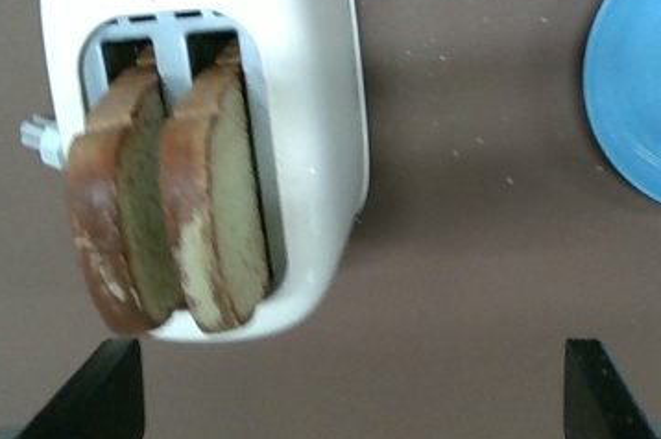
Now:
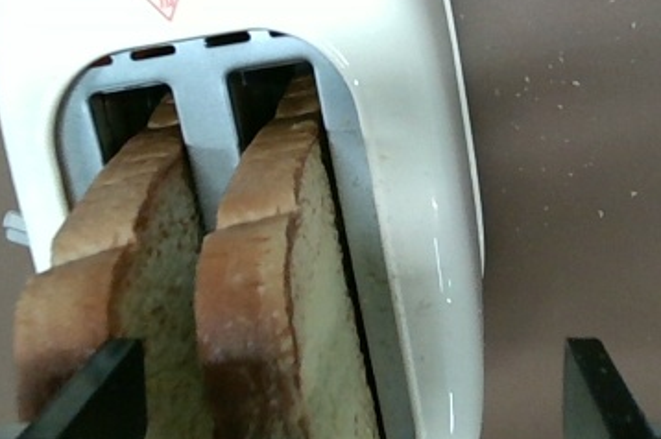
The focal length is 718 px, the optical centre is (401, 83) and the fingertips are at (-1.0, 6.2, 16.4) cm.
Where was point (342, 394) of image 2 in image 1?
[239, 220]
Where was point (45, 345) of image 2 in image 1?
[82, 168]
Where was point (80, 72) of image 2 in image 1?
[97, 27]
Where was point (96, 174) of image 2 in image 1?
[104, 90]
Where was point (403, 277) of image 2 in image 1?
[283, 162]
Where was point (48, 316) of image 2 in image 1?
[84, 154]
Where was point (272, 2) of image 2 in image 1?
out of view
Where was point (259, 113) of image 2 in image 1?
[206, 59]
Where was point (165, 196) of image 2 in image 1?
[147, 103]
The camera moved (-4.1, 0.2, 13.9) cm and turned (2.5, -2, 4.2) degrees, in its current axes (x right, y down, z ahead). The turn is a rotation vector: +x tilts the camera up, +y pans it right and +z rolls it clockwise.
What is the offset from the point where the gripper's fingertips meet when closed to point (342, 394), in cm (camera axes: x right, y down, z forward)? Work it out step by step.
Same point in image 1: (239, 220)
Lens distortion: small
Corrected for the turn = (239, 220) rotated by (-2.5, 2, -4.2) degrees = (275, 262)
Parallax in y = 262 − 394 = -132 px
Pixels from centre = 262 − 83 = 179 px
Depth = (focal length × move down − pixels from centre × move ahead) ÷ parallax = (718 × 0.2 − 179 × 13.9) ÷ (-132) = (143.6 − 2488.1) ÷ (-132) = -2344.5 ÷ (-132) = 17.8 cm
Right of the camera = (x − centre x) × depth ÷ focal length = (342 − 401) × 17.8 ÷ 718 = -1.5 cm
Down from the camera = (y − centre y) × depth ÷ focal length = (394 − 83) × 17.8 ÷ 718 = 7.7 cm
Offset = (right, down, depth) − fingertips = (-1.5, 7.7, 17.8) − (-1.0, 6.2, 16.4) = (-0.5, 1.5, 1.4) cm
Between the fingers? maybe
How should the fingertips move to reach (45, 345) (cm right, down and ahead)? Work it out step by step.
Same point in image 1: (82, 168)
Lens distortion: small
Corrected for the turn = (82, 168) rotated by (-2.5, 2, -4.2) degrees = (118, 221)
Parallax in y = 221 − 345 = -124 px
Pixels from centre = 221 − 83 = 138 px
Depth = (focal length × move down − pixels from centre × move ahead) ÷ parallax = (718 × 0.2 − 138 × 13.9) ÷ (-124) = (143.6 − 1918.2) ÷ (-124) = -1774.6 ÷ (-124) = 14.3 cm
Right of the camera = (x − centre x) × depth ÷ focal length = (45 − 401) × 14.3 ÷ 718 = -7.1 cm
Down from the camera = (y − centre y) × depth ÷ focal length = (345 − 83) × 14.3 ÷ 718 = 5.2 cm
Offset = (right, down, depth) − fingertips = (-7.1, 5.2, 14.3) − (-1.0, 6.2, 16.4) = (-6.1, -1.0, -2.1) cm
Between the fingers? no
